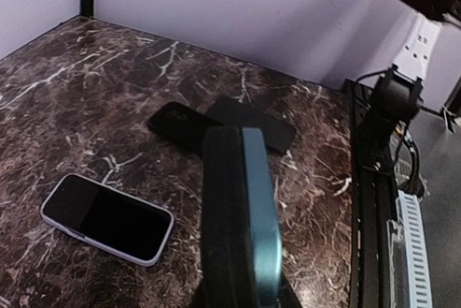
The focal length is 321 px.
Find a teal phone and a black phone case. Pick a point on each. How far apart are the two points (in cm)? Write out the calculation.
Teal phone: at (263, 225), depth ≈ 6.8 cm
Black phone case: at (225, 234), depth ≈ 6.5 cm
Gap across the image ≈ 0.8 cm
Depth gap = 6.8 - 6.5 = 0.3 cm
Straight-line distance = √(gap across the image² + depth gap²) = √(0.8² + 0.3²) = 0.9 cm
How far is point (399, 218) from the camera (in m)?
0.425
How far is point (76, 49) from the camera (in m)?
0.616
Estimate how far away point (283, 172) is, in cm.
46.6
